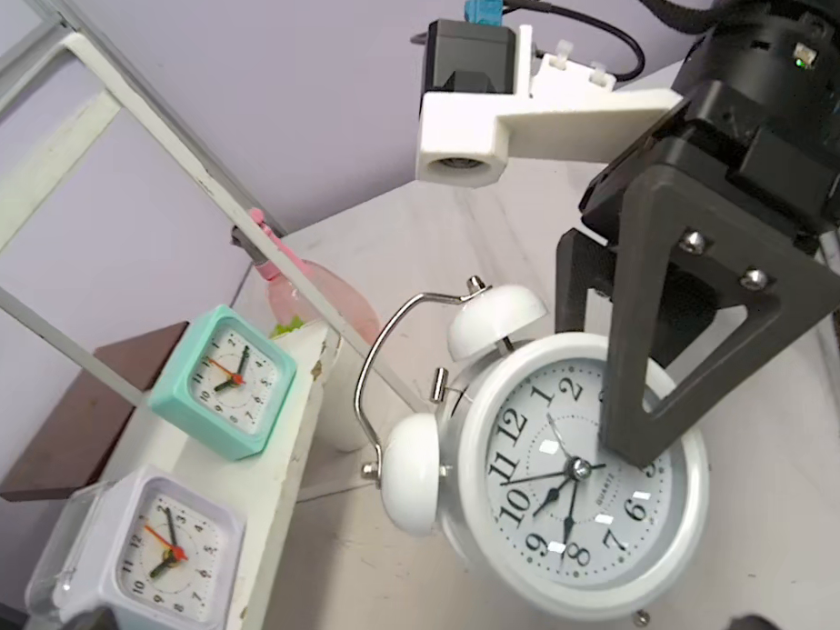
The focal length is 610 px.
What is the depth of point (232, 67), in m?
0.808
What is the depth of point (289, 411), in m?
0.352
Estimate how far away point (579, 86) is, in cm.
20.5
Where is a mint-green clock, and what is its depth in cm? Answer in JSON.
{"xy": [219, 392], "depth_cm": 33.3}
